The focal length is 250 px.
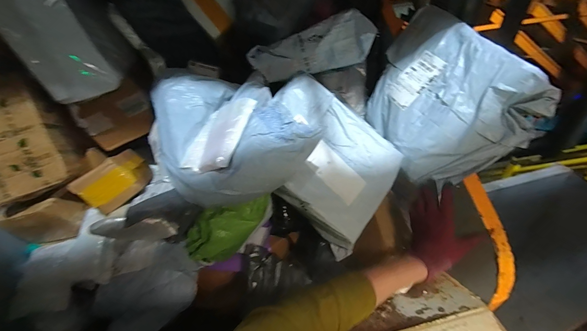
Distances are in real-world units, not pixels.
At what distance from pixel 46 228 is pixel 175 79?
0.441m

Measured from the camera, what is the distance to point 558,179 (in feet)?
3.367

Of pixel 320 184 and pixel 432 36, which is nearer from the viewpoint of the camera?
pixel 320 184

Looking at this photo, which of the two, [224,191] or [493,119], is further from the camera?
[493,119]

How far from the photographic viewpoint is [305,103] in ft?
1.838

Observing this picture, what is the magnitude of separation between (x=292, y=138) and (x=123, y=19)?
22.86 inches

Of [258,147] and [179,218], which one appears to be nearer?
[258,147]

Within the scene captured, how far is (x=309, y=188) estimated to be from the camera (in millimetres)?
495

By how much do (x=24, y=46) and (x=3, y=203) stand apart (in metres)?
0.353

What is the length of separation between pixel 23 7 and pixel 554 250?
6.605ft

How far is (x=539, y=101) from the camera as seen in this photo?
1.420ft

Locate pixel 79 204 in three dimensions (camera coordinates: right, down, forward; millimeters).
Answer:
(-486, 89, 568)

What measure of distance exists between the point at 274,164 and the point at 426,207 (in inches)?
12.09

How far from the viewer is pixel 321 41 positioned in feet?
2.152

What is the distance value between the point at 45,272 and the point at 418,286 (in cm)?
83.9

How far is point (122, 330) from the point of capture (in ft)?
1.702

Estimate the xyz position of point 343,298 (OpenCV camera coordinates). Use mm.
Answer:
(75, 199, 375)

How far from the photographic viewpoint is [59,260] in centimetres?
53.2

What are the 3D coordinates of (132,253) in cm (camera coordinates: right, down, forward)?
(-35.2, 19.1, 54.7)

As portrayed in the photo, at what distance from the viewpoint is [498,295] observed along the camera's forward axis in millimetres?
530

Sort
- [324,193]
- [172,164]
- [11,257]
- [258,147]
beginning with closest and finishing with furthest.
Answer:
[258,147] → [172,164] → [324,193] → [11,257]

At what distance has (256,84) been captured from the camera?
585mm

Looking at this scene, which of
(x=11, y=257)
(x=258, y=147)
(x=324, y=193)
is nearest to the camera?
(x=258, y=147)
